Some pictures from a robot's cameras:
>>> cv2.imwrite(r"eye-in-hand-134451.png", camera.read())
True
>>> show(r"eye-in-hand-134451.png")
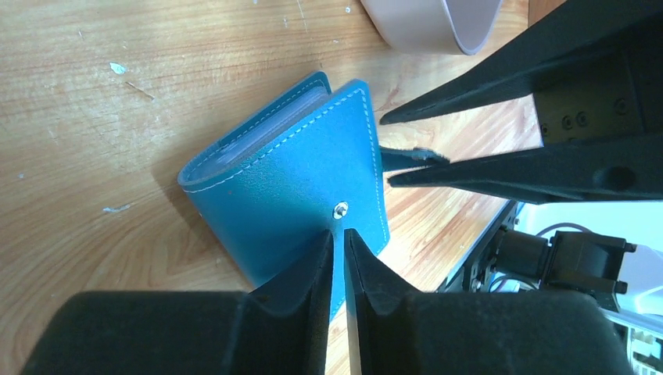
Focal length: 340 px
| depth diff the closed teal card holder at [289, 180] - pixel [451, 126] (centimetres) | -16 |
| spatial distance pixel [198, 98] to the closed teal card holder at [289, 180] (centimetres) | 4 |
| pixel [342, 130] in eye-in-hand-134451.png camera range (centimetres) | 13 |
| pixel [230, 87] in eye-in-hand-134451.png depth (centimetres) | 12 |
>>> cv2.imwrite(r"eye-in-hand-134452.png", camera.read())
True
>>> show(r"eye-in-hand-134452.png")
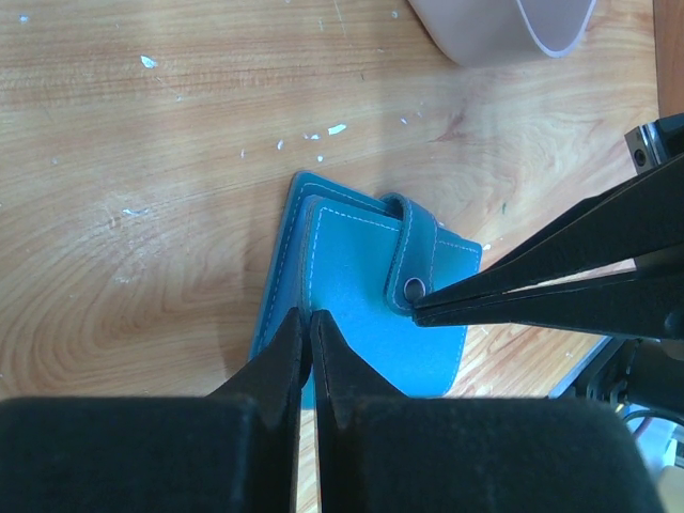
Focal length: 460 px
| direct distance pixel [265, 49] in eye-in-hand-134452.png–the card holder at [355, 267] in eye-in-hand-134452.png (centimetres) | 8 |
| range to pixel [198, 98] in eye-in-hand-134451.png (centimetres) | 11 |
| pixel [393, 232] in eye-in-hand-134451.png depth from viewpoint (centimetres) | 24 |
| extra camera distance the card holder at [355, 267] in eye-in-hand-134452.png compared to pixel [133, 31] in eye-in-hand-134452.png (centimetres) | 4 |
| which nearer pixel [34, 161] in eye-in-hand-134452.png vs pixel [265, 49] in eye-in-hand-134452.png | pixel [34, 161] in eye-in-hand-134452.png |
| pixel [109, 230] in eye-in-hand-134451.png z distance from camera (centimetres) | 10 |
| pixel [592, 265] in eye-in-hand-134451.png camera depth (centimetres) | 38 |
